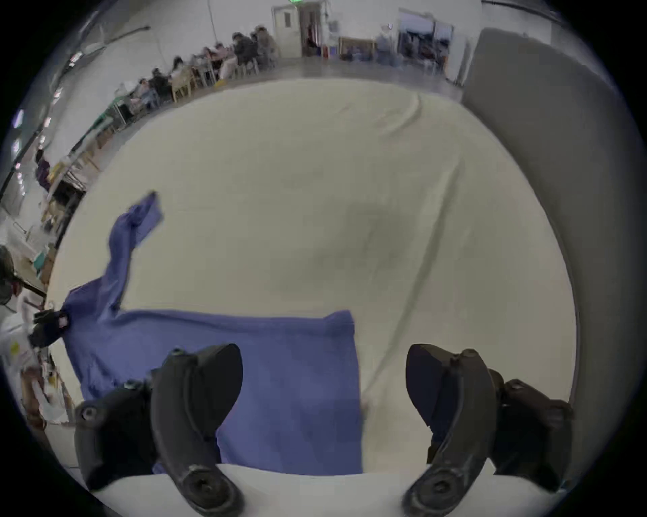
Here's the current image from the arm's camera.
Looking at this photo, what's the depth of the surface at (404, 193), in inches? 11 in
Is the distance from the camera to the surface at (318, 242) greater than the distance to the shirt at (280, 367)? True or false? true
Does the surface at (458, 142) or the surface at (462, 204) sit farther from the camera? the surface at (458, 142)
